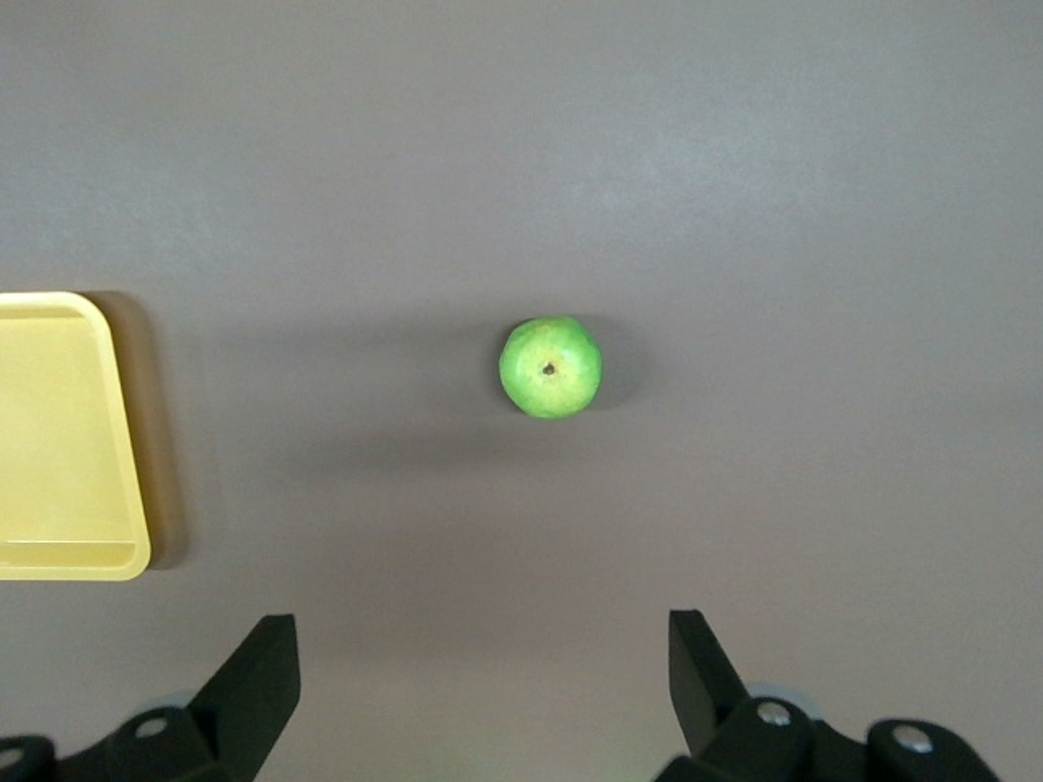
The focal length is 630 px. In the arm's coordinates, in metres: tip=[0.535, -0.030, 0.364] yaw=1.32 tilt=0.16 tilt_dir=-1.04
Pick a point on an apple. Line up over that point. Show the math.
Apple: at (551, 357)
Going straight down, the gripper lands at: (552, 383)
Gap right in the image ≈ -0.001 m
Gap up in the image ≈ 0.018 m
Image right, in the arm's axes = (cos(yaw), sin(yaw)) = (cos(1.32), sin(1.32)) = (0.248, 0.969)
Image up, in the arm's axes = (-sin(yaw), cos(yaw)) = (-0.969, 0.248)
Move = gap right × image right + gap up × image up = -0.001 × (0.248, 0.969) + 0.018 × (-0.969, 0.248) = (-0.018, 0.003) m
New position = tip + move = (0.535, -0.030) + (-0.018, 0.003) = (0.517, -0.027) m
Distance to move = √((-0.018)² + 0.003²) = 0.018 m
Lined up to begin with (within 0.02 m)? 0.018 < 0.02, so yes
